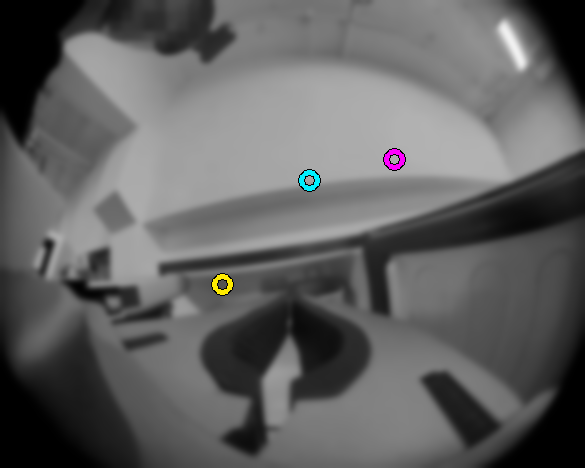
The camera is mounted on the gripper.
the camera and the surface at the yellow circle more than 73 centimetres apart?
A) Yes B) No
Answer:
B
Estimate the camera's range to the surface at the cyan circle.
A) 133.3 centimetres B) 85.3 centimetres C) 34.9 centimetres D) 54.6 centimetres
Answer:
D
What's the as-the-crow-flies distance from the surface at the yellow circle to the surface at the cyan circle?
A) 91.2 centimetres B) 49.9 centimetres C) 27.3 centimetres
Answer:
B
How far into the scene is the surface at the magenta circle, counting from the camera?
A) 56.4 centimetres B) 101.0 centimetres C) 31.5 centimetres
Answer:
A
